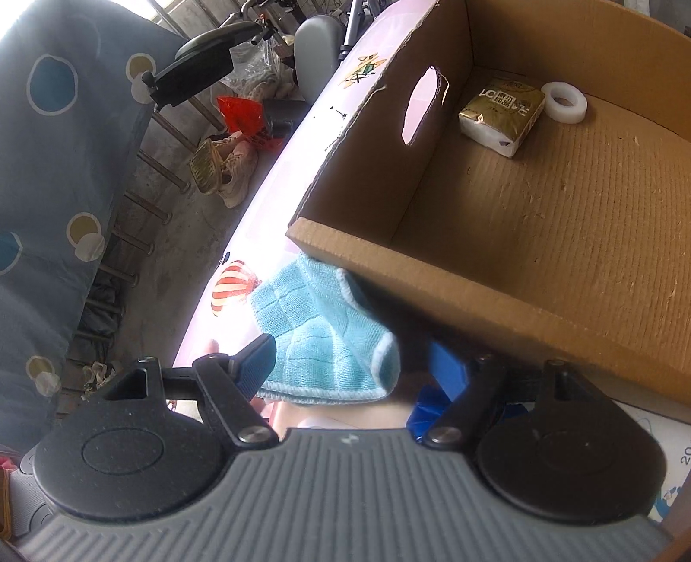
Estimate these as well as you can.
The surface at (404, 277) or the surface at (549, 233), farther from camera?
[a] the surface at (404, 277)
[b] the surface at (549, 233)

b

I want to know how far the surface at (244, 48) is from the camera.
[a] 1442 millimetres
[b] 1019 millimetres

b

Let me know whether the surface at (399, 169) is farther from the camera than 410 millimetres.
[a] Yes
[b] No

b

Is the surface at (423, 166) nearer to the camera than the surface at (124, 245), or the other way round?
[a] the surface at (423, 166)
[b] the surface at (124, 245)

a

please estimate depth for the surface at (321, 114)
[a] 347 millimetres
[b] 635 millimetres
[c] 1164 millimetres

a

